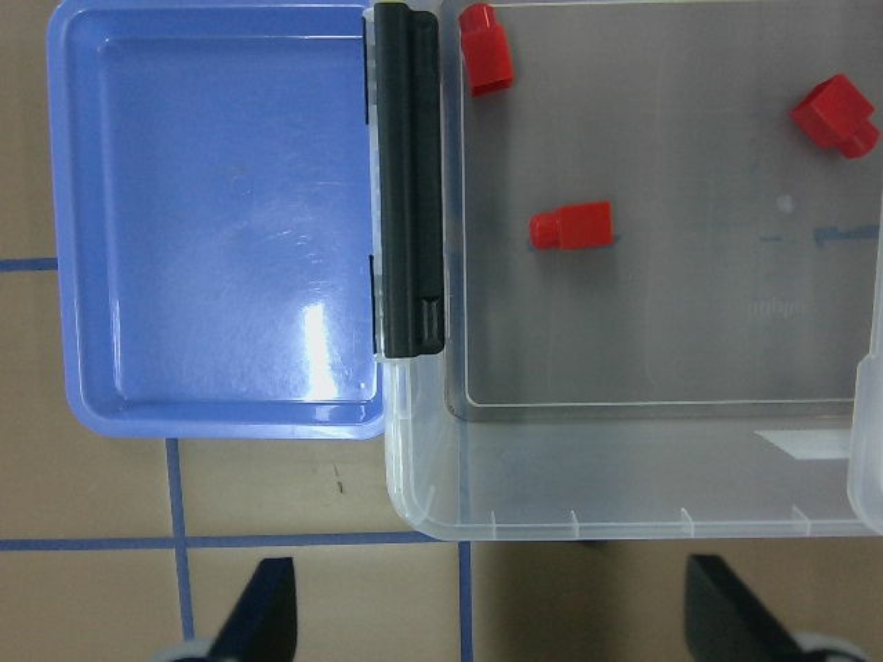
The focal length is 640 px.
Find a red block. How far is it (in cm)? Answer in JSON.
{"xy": [574, 226], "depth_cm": 46.2}
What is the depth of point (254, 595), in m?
0.125
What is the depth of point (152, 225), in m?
0.506
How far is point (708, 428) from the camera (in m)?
0.508
